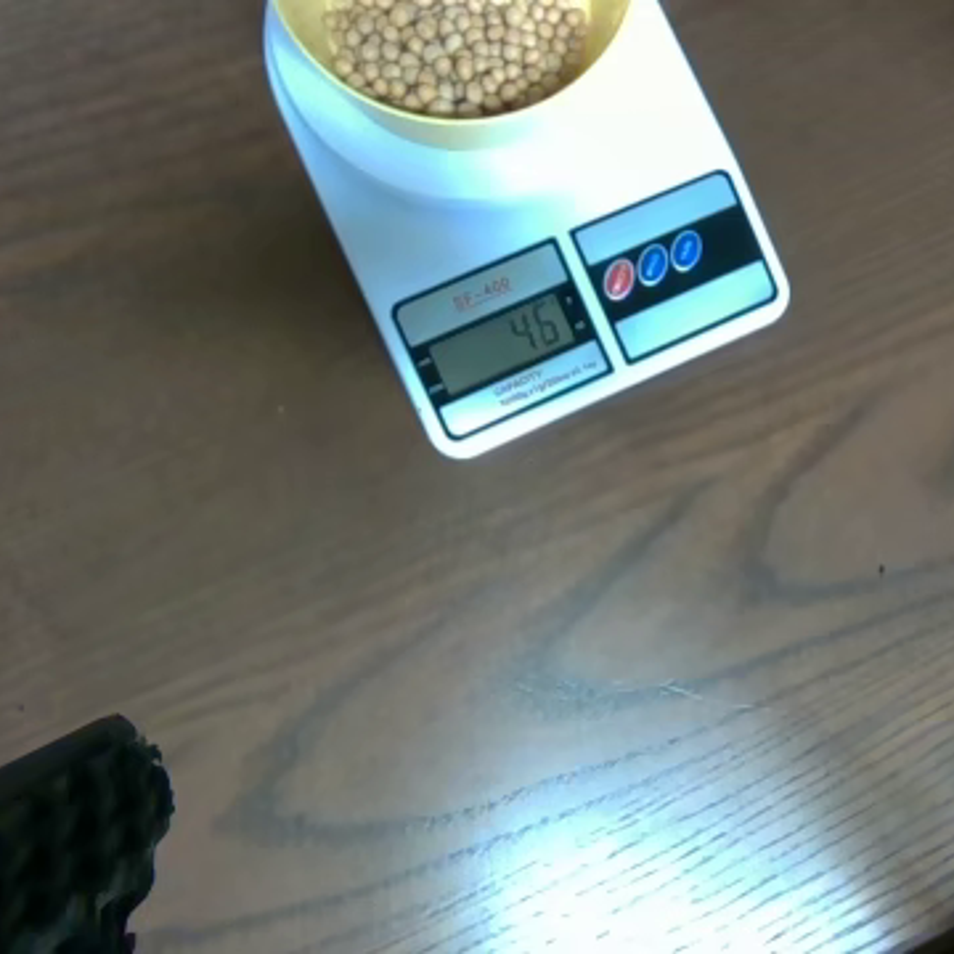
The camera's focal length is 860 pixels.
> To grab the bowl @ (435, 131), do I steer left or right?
Left.
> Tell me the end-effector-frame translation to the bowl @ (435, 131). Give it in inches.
Left by 1.8 inches; up by 2.0 inches; forward by 8.6 inches.
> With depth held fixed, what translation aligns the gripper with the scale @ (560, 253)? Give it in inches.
Left by 0.3 inches; up by 0.2 inches.
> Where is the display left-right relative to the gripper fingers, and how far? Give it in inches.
Left by 0.8 inches.
